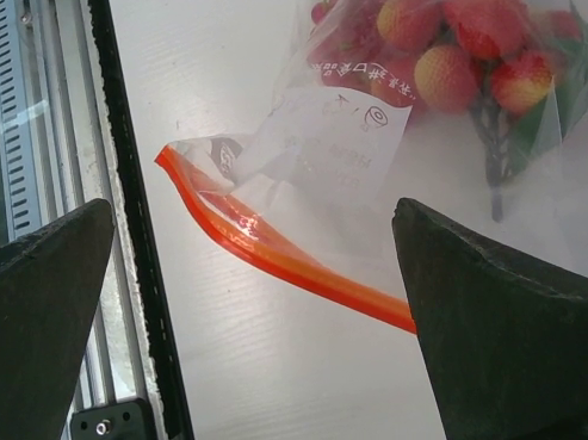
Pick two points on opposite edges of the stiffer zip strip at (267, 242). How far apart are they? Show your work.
Real size ≈ 13.8 cm
Endpoints: (170, 177), (393, 326)
Apparent size = √((393 - 170)² + (326 - 177)²) = 268 px
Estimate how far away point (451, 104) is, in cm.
27.0
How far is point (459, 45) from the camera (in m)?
0.26
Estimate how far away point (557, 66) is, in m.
0.23
